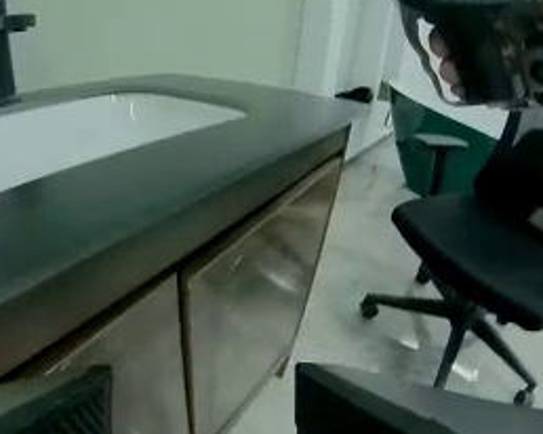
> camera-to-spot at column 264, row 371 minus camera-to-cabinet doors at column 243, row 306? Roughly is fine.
Around 276 millimetres.
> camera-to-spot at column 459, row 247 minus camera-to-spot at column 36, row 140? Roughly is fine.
Around 472 millimetres.
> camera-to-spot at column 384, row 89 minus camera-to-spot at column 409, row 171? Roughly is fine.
Around 395 millimetres.
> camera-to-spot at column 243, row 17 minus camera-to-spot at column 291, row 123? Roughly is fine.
Around 777 millimetres.
